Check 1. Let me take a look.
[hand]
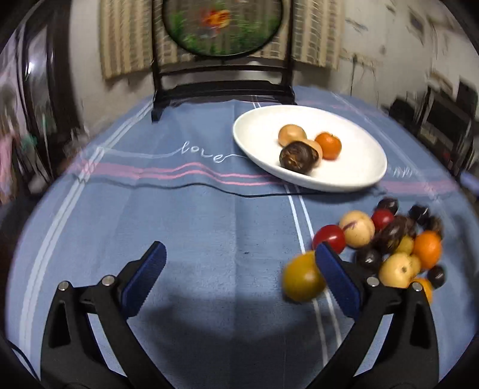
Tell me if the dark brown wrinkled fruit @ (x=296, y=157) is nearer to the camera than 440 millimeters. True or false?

true

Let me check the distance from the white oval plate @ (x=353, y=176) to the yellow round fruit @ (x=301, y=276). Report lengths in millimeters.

A string stretched from the white oval plate @ (x=353, y=176) to the yellow round fruit @ (x=301, y=276) would measure 189 millimeters.

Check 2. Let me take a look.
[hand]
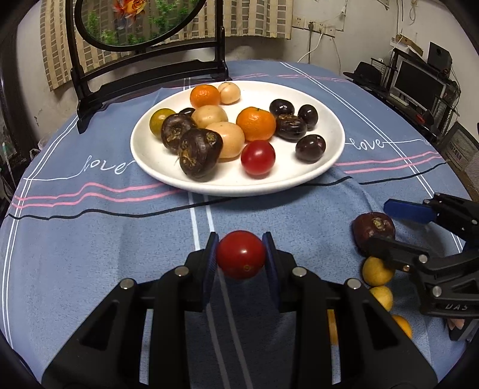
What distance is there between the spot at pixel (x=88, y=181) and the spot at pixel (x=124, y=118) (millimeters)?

The 3D distance between the spot at pixel (x=88, y=181) and the spot at pixel (x=124, y=118) comes to 171 millimeters.

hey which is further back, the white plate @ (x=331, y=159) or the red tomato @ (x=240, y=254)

Between the white plate @ (x=331, y=159) and the red tomato @ (x=240, y=254), the greater distance from the camera belongs to the white plate.

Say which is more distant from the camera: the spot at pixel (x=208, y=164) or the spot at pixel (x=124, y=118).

For the spot at pixel (x=208, y=164) versus the spot at pixel (x=124, y=118), the deeper object is the spot at pixel (x=124, y=118).

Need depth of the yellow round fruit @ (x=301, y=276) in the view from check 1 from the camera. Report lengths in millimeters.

Along the camera's viewing axis, the yellow round fruit @ (x=301, y=276) in the view from check 1 is 110 millimeters out.

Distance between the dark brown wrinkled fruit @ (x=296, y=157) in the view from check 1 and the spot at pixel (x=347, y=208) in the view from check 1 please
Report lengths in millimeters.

distance from the dark brown wrinkled fruit @ (x=296, y=157) in the view from check 1 to the spot at pixel (x=347, y=208) in the view from check 1 is roughly 90 millimeters

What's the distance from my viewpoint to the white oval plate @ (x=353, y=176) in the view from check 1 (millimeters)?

From where the picture was taken, the white oval plate @ (x=353, y=176) in the view from check 1 is about 230 millimeters away.

